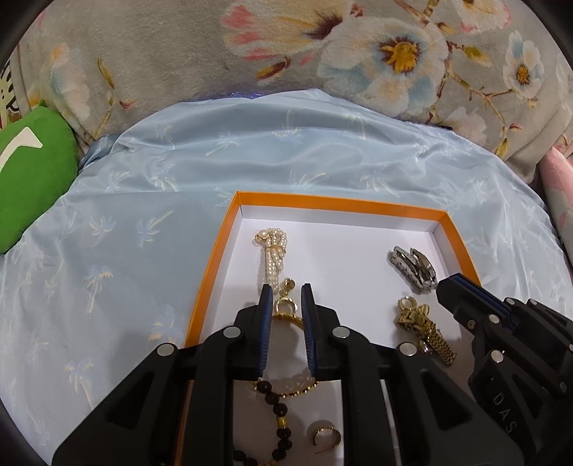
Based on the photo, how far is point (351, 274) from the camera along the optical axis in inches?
6.58

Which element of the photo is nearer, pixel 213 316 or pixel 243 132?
pixel 213 316

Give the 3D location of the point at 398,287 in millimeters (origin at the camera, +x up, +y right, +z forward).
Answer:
(-44, 91, 158)

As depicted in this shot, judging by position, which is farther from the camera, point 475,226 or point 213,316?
point 475,226

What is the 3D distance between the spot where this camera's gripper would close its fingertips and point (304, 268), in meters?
0.043

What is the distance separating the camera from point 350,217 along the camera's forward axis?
0.641 ft

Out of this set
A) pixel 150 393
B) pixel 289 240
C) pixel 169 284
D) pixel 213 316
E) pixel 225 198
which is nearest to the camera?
pixel 150 393

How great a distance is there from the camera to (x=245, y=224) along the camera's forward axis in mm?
199

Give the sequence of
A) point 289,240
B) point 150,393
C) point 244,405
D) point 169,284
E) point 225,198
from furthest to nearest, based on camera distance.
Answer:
point 225,198 → point 289,240 → point 169,284 → point 244,405 → point 150,393

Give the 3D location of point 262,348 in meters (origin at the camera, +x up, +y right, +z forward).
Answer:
(-0.043, -0.009, 0.072)

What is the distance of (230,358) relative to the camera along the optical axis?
65 millimetres

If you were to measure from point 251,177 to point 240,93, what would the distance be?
0.162 metres

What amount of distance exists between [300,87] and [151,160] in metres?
0.247

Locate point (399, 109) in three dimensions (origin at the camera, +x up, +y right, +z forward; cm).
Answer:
(21.5, 19.9, 30.5)

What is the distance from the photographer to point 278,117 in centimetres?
24.4

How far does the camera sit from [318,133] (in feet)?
0.816

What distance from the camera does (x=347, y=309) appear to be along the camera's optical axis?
0.148 meters

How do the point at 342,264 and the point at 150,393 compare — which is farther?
the point at 342,264

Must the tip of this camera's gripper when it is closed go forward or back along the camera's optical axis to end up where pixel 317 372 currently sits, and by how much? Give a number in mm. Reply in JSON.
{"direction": "back", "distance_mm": 66}

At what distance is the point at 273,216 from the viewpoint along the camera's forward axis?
0.200 meters

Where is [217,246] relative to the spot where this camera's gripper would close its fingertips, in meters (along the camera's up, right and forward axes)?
(0.025, -0.048, 0.018)

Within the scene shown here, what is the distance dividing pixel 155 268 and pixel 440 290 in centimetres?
21.9

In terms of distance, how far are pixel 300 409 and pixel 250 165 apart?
240 mm

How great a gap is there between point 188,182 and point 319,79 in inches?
9.66

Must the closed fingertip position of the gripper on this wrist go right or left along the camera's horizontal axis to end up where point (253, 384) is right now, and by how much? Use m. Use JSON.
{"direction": "left", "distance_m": 0.019}

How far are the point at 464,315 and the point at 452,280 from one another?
2.5 centimetres

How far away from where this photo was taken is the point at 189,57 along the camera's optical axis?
225 mm
